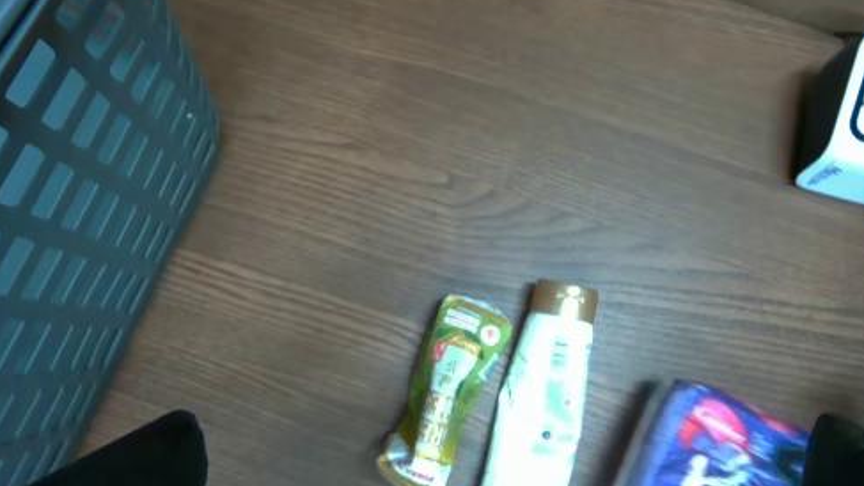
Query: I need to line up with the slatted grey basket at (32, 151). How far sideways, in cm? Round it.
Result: Approximately 19 centimeters left.
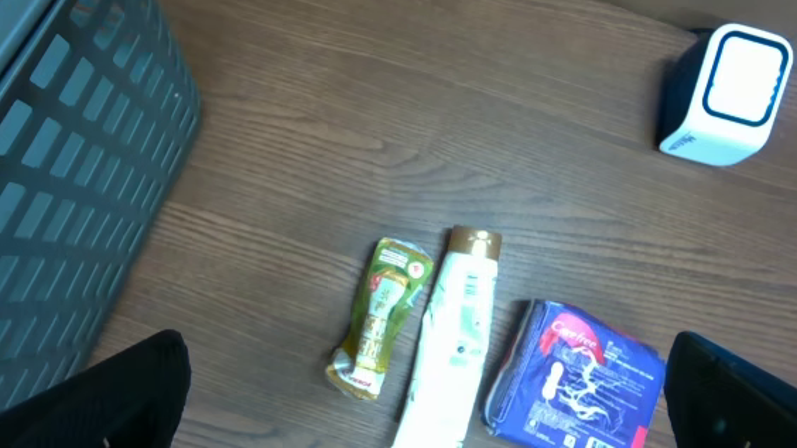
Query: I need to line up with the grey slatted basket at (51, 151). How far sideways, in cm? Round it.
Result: Approximately 20 centimeters left.
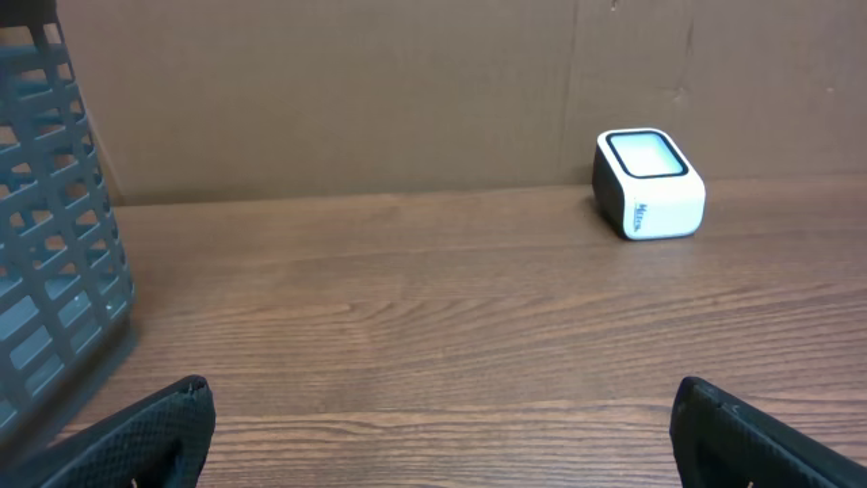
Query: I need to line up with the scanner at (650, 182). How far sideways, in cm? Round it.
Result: Approximately 23 centimeters right.
